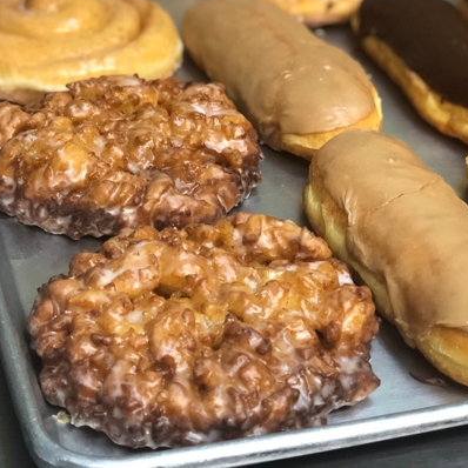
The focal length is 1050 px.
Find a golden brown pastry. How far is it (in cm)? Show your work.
Position in the image: (205, 333)
Opposite edges: (33, 345), (376, 323)
Size in the image = √((376 - 33)² + (345 - 323)²) = 344 px
Actual size ≈ 12.5 cm
Distance = focal length · actual size / size in the image = 1050 · 12.5 / 344 = 38.2 cm
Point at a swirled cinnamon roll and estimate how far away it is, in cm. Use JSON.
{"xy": [59, 40], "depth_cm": 52.1}
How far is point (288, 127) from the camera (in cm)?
48.4
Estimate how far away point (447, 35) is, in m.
0.524
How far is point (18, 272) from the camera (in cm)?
43.6
